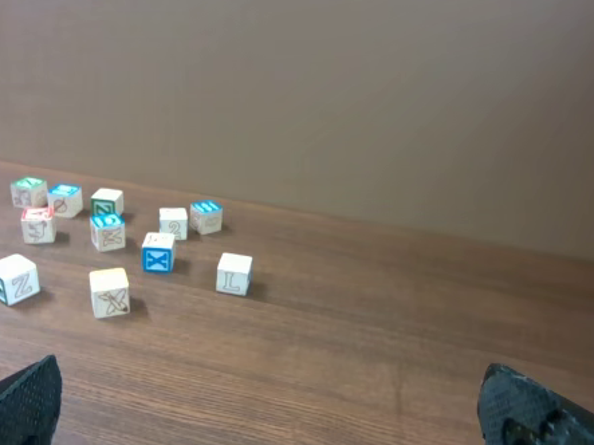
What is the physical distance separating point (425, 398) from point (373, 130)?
13.93 inches

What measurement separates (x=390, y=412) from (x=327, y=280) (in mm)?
174

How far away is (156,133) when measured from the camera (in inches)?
24.16

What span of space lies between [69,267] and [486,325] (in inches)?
16.69

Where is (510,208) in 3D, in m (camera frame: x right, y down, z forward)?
(0.290, -0.019, 0.611)

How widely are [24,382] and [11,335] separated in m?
0.314

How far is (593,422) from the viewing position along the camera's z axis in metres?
0.069

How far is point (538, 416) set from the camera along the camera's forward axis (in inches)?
3.03

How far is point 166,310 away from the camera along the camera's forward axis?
390 millimetres

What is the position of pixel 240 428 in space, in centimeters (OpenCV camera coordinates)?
(-3.8, 14.0, 29.1)

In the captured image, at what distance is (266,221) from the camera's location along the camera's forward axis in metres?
0.584

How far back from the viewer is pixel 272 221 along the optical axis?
1.929ft

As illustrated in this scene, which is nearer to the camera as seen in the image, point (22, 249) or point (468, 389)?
point (468, 389)

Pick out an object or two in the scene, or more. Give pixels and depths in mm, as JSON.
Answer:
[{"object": "green-edged cube", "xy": [14, 280], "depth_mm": 355}, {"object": "yellowish cube", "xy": [110, 292], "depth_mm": 360}, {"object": "whitish cube", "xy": [236, 272], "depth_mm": 416}, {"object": "blue-faced cube", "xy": [157, 255], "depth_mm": 436}]

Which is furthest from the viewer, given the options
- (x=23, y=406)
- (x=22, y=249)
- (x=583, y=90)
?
(x=583, y=90)

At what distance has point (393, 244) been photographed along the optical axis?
0.581m

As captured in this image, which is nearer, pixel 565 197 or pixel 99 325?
pixel 99 325

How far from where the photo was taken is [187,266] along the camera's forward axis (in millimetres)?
459
